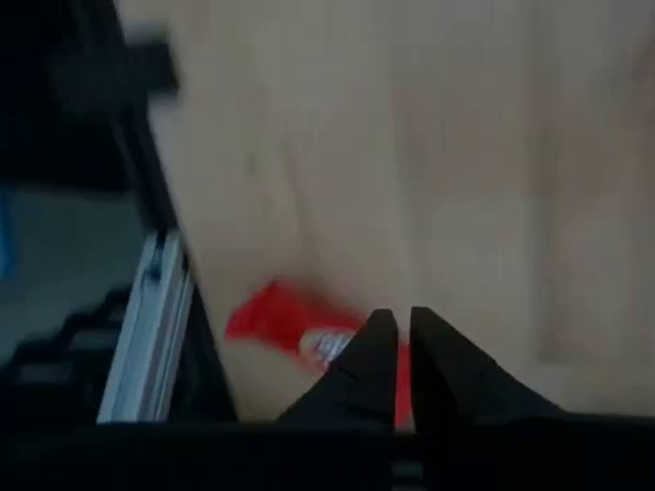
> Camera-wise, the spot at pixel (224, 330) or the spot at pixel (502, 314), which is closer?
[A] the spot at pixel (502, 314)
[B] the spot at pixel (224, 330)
A
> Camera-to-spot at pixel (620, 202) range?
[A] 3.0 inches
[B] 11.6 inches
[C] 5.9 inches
C
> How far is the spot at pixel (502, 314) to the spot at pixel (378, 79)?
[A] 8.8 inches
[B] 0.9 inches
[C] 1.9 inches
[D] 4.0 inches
D
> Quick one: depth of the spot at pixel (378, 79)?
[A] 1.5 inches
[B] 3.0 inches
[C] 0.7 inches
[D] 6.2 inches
D
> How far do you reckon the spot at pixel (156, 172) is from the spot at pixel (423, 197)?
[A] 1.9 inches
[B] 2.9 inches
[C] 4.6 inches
C
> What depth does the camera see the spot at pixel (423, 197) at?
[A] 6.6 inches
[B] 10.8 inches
A
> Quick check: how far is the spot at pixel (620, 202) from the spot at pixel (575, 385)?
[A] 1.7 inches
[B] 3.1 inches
B
